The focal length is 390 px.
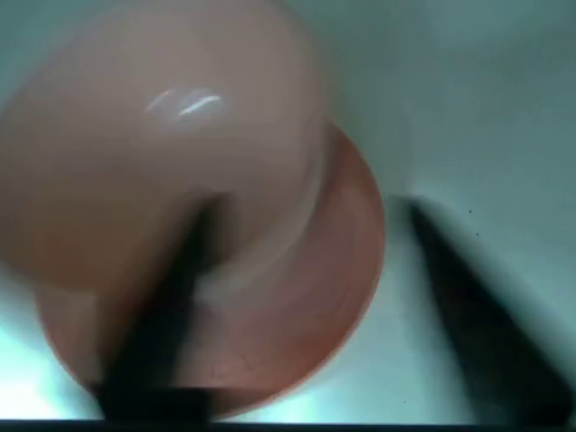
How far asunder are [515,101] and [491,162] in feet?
0.145

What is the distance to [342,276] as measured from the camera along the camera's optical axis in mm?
179

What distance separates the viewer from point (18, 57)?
10.81 inches

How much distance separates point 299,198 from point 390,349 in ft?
0.261

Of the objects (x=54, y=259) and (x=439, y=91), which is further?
(x=439, y=91)

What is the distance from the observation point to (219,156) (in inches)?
7.99

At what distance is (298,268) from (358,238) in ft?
0.104

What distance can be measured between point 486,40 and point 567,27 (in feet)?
0.156

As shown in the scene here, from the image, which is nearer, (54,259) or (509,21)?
(54,259)

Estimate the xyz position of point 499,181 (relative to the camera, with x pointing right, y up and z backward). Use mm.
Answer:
(107, 17, -198)

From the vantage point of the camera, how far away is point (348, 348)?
17.0cm

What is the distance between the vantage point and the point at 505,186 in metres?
0.196

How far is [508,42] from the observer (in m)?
0.236

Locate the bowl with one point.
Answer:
(141, 168)

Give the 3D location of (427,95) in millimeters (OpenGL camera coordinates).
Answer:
(81, 70, -227)

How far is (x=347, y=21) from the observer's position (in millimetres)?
263

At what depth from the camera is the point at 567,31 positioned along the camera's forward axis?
0.770 ft

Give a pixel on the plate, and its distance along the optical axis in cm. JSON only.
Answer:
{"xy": [343, 264], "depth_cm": 18.1}
